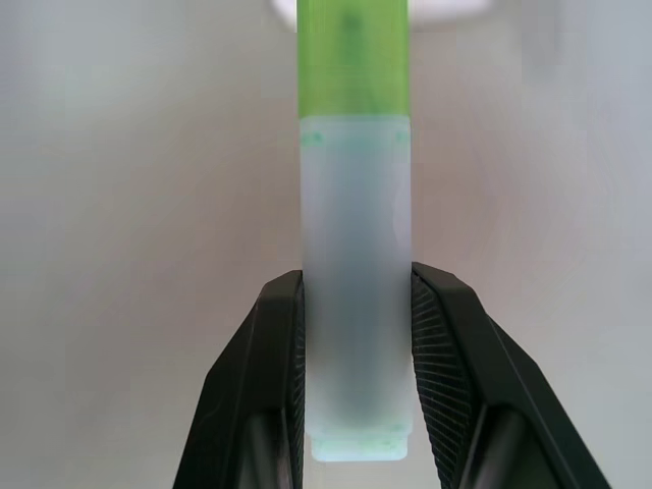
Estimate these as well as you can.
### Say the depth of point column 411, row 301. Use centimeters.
Roughly 8.6 centimeters

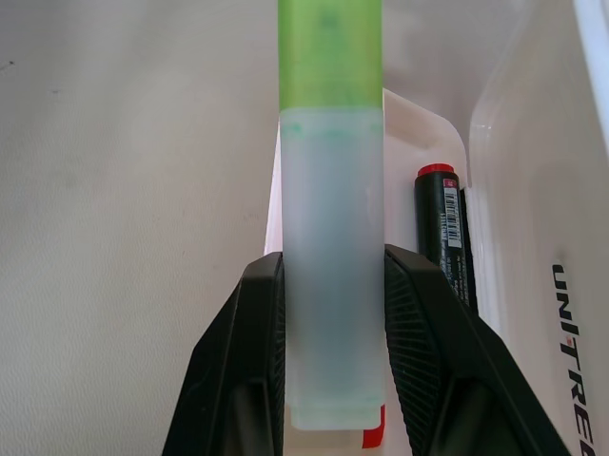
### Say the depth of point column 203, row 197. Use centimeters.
Roughly 16.3 centimeters

